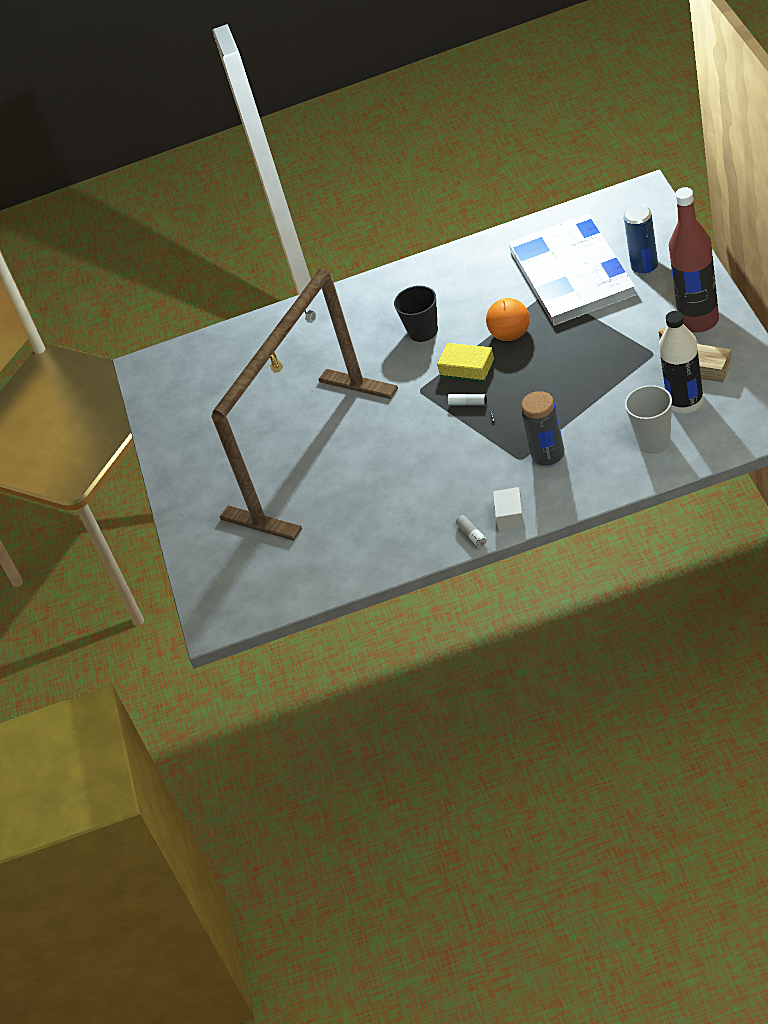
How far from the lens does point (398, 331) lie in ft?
11.924

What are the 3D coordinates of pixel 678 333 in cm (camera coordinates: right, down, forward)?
(50.8, -30.8, 321.0)

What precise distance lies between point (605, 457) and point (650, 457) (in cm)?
8.0

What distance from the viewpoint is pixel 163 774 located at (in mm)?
4192

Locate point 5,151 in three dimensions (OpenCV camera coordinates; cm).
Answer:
(-114.8, -109.4, 564.0)

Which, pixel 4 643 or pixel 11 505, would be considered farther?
pixel 11 505

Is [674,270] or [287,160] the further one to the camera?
[287,160]

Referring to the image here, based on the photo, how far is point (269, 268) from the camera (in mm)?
5310

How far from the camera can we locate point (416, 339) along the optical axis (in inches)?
141.64

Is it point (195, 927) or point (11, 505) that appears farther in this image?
point (11, 505)

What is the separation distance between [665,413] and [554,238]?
0.625m

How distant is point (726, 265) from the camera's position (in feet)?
12.980

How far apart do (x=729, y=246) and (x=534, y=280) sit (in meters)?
0.515

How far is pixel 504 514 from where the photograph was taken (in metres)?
3.204

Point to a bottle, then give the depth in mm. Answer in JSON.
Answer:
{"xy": [693, 267], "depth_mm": 3341}

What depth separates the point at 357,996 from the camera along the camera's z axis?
3722 millimetres

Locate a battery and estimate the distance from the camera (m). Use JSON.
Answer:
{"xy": [471, 531], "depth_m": 3.221}

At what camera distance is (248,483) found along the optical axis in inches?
128.79

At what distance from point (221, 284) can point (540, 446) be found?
223.1cm
